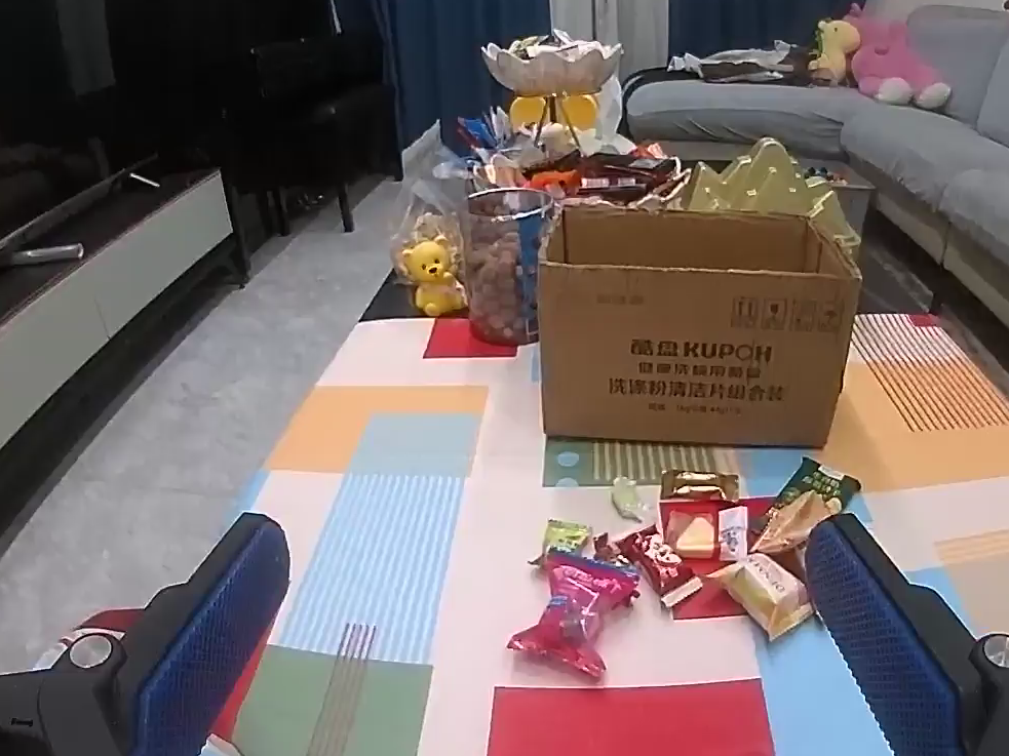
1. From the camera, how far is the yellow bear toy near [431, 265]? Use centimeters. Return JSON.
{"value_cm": 69.3}
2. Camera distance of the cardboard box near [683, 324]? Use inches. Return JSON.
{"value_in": 17.2}
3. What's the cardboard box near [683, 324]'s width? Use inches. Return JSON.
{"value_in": 8.9}
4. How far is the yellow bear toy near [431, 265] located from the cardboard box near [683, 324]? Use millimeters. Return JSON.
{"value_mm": 348}
